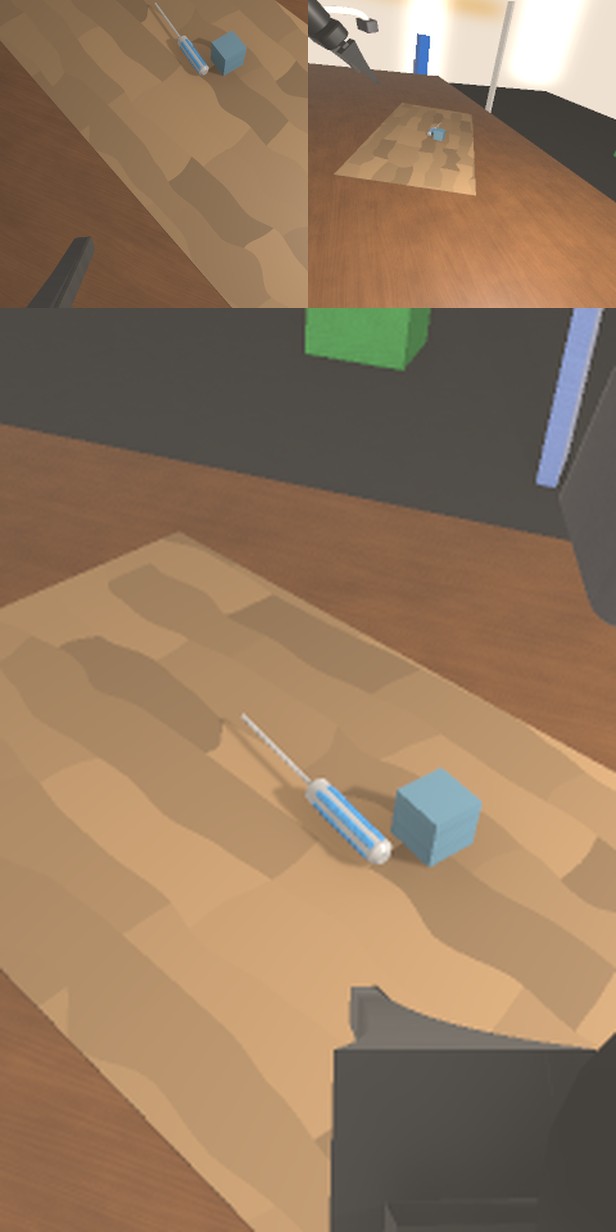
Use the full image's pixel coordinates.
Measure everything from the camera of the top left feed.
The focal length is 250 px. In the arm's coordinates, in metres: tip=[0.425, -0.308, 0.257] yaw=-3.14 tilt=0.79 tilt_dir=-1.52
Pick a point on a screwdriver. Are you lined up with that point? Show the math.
Screwdriver: at (188, 50)
Spot straight below the gripper: (205, 240)
Offset right in the image: about -0.022 m
Offset up in the image: about 0.241 m
Image right, in the arm's axes = (cos(yaw), sin(yaw)) = (cos(-3.14), sin(-3.14)) = (-1.000, -0.002)
Image up, in the arm's axes = (-sin(yaw), cos(yaw)) = (0.002, -1.000)
Move = offset right * image right + offset up * image up = -0.022 * (-1.000, -0.002) + 0.241 * (0.002, -1.000) = (0.022, -0.241) m
New position = tip + move = (0.425, -0.308) + (0.022, -0.241) = (0.447, -0.549) m
Distance to move = sqrt(0.022^2 + (-0.241)^2) = 0.242 m
Lined up (within 0.02 m)? 0.242 >= 0.02, so no
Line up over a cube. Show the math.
Cube: at (228, 53)
Spot straight below the gripper: (205, 240)
Offset right in the image: about 0.027 m
Offset up in the image: about 0.221 m
Image right, in the arm's axes = (cos(yaw), sin(yaw)) = (cos(-3.14), sin(-3.14)) = (-1.000, -0.002)
Image up, in the arm's axes = (-sin(yaw), cos(yaw)) = (0.002, -1.000)
Move = offset right * image right + offset up * image up = 0.027 * (-1.000, -0.002) + 0.221 * (0.002, -1.000) = (-0.027, -0.221) m
New position = tip + move = (0.425, -0.308) + (-0.027, -0.221) = (0.398, -0.529) m
Distance to move = sqrt((-0.027)^2 + (-0.221)^2) = 0.223 m
Already lined up (within 0.02 m)? 0.223 >= 0.02, so no
